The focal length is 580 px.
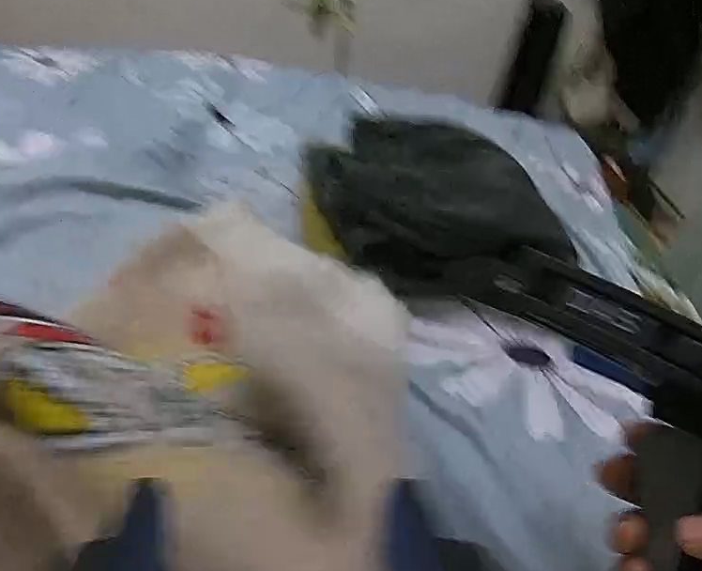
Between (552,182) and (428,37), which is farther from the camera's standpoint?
(428,37)

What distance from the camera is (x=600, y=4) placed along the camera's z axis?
5.231 ft

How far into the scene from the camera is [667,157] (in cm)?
181.0

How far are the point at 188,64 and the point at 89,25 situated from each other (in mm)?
1521

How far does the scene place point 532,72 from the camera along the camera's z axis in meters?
1.774

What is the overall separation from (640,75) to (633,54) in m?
0.081

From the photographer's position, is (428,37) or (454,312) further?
(428,37)

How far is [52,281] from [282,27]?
1805 millimetres

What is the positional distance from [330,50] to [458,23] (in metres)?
0.458

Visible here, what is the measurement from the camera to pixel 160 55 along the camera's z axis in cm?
69.3

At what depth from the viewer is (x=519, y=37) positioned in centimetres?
172.6

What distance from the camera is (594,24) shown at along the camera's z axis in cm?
178.8

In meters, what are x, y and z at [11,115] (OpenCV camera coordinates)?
(-0.322, -0.176, 0.474)

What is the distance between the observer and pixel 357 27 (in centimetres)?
187.1

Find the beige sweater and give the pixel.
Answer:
(124, 414)

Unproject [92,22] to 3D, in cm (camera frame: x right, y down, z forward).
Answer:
(-90.9, -100.1, 181.3)

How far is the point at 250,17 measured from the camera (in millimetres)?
1845

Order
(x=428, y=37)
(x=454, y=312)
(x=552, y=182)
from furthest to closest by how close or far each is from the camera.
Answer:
1. (x=428, y=37)
2. (x=552, y=182)
3. (x=454, y=312)
